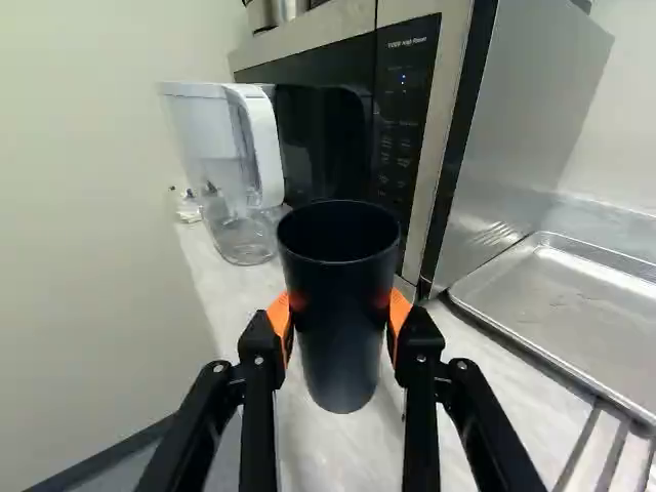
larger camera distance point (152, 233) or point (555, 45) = Point (152, 233).
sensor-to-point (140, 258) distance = 0.687m.
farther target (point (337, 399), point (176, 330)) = Point (176, 330).
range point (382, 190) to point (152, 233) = 0.702m.
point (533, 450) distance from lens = 0.190m.
